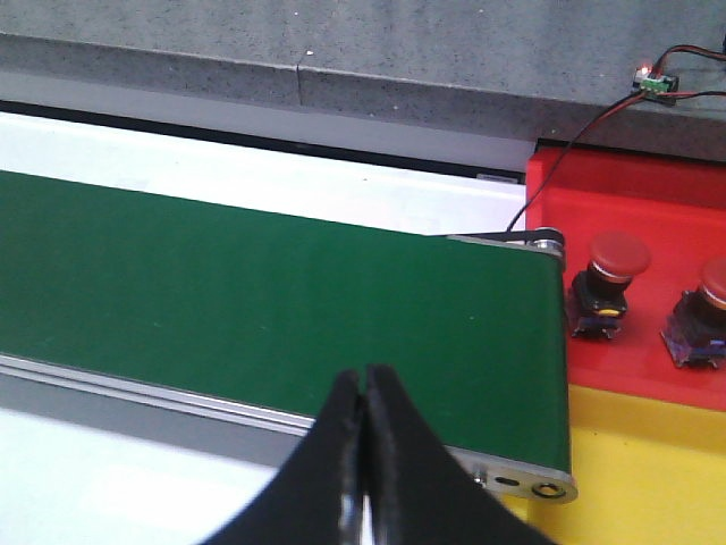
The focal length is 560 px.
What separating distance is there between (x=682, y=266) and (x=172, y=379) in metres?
0.40

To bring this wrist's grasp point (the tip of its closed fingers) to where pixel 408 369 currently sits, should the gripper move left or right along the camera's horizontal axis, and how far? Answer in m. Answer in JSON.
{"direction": "right", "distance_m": 0.025}

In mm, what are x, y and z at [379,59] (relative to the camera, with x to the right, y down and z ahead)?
(18, -180, 506)

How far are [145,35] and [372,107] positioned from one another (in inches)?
8.99

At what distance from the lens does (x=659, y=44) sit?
1.739 feet

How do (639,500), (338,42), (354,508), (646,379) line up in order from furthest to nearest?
(338,42), (646,379), (639,500), (354,508)

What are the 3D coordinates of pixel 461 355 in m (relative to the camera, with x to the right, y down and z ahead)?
(0.058, 0.055, 0.317)

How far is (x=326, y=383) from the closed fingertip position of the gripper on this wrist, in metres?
0.19

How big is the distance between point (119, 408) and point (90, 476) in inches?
1.80

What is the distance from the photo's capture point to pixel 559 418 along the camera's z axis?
29.1cm

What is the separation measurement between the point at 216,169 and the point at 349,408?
19.27 inches

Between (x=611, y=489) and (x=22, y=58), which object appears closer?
(x=611, y=489)

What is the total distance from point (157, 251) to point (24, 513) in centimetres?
17.0

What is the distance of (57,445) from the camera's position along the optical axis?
1.162 ft

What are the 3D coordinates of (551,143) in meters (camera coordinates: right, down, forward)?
(0.172, -0.103, 0.500)

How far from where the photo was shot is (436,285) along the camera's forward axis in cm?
35.3

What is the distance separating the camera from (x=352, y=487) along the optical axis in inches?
2.88

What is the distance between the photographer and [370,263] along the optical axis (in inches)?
14.40

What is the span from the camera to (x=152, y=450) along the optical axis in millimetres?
352

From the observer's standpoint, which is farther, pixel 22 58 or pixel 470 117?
pixel 22 58

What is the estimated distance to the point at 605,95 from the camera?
1.524 ft

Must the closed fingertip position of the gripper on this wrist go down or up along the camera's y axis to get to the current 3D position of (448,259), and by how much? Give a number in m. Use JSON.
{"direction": "up", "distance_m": 0.032}

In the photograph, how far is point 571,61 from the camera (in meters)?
0.51

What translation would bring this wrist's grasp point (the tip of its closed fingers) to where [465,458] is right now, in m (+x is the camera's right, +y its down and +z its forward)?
(0.049, 0.066, 0.160)

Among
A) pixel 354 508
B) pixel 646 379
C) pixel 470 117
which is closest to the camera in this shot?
pixel 354 508

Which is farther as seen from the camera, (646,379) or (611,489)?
(646,379)

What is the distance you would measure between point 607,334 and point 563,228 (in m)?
0.12
